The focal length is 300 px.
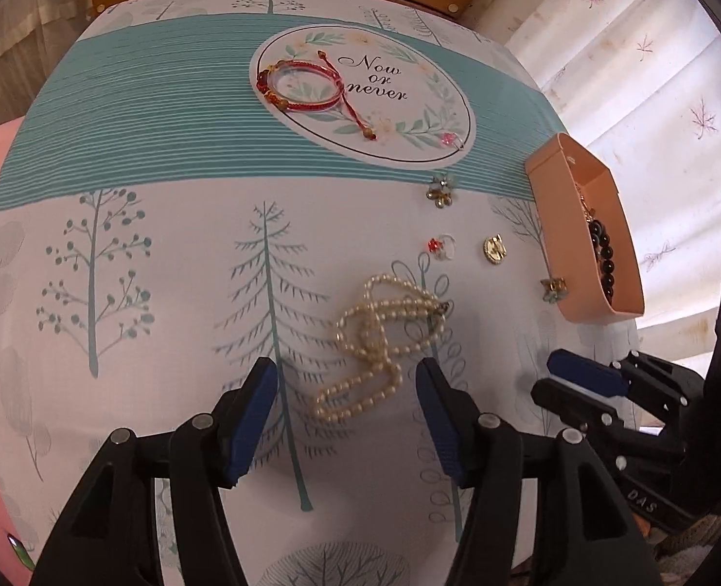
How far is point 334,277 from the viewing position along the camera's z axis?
15.3cm

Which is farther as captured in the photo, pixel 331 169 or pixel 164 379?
pixel 331 169

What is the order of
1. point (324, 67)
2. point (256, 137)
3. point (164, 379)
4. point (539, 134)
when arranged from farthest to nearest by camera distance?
point (539, 134)
point (324, 67)
point (256, 137)
point (164, 379)

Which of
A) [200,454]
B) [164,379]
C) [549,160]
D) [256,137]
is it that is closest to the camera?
[200,454]

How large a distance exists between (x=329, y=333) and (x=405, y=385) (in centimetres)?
4.9

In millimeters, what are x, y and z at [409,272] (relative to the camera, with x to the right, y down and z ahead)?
(28, -12, 168)

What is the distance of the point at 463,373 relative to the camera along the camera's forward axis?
0.541 ft

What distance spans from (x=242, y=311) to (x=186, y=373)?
0.041 meters

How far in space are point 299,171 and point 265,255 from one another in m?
0.056

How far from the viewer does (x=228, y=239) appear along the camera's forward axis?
0.140m

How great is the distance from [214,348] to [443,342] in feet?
0.401

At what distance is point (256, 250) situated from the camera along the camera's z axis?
0.144 metres

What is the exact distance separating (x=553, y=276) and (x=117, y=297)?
30.0 cm

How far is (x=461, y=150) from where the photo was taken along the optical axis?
21.3 cm

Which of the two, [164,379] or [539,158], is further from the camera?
[539,158]

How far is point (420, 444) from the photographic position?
5.79 inches

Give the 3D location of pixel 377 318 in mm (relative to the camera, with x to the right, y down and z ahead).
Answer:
(9, 13, 155)

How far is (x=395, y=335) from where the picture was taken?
6.17 inches

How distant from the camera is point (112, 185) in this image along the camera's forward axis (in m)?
0.122

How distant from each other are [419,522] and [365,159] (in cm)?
22.8

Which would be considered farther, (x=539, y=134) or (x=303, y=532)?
(x=539, y=134)

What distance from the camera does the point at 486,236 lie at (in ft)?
0.645

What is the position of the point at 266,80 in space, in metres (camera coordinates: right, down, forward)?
(-0.064, -0.147, 0.162)
